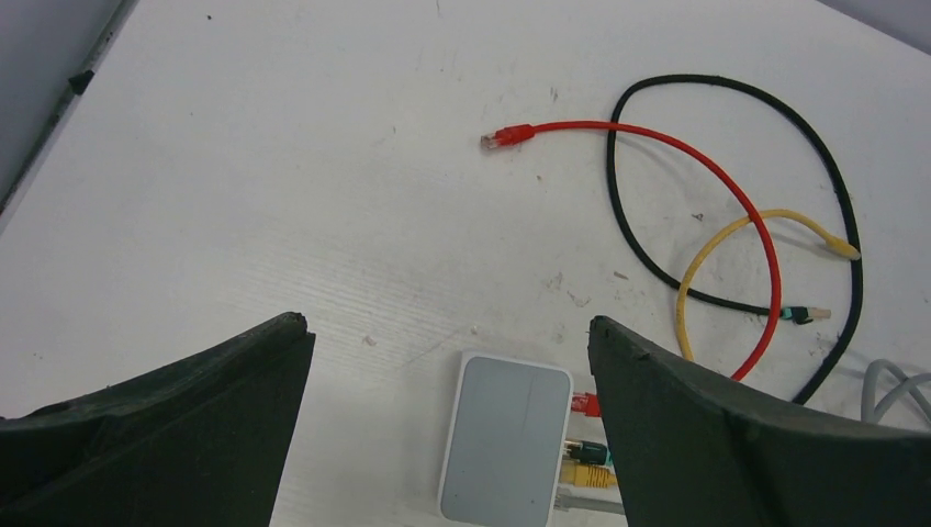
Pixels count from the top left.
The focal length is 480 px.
Prompt: If the gripper's fingertips can go 10 cm, is the yellow plug near (593, 477) close enough to reach in a straight line? Reply YES or NO.
Response: NO

Prompt: if the gripper stays where it is, does the red plug near (515, 134) have to go left to line up with it? Reply YES or NO.
Response: YES

Prompt: Say whether the red plug near (515, 134) appears up or down from the yellow plug near (593, 477) in the image.
Response: up

